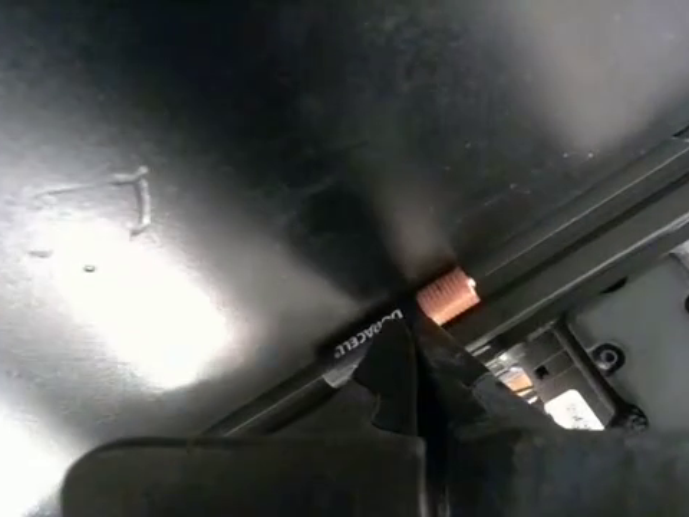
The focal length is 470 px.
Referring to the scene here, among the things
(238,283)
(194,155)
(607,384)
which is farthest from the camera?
(607,384)

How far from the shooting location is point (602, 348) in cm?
9.9

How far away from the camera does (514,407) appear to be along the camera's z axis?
0.211ft

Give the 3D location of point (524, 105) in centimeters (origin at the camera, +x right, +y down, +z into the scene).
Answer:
(2.9, -2.5, 7.4)

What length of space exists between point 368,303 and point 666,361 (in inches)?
2.51

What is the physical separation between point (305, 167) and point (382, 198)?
0.019 metres

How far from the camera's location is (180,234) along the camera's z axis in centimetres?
6.1

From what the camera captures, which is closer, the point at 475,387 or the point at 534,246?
the point at 475,387

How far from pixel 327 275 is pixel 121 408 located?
0.053 metres

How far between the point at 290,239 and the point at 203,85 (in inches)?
1.25

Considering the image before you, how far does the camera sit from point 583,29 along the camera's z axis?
0.065m

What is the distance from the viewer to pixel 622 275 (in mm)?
100

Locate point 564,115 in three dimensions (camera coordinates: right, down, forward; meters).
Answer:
(0.039, -0.025, 0.082)

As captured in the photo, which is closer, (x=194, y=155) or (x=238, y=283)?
(x=194, y=155)

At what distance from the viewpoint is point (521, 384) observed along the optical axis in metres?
0.129

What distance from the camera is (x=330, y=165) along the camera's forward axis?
0.210 ft

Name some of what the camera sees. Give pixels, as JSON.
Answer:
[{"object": "dark battery", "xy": [369, 335]}]

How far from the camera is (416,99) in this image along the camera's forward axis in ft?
0.202
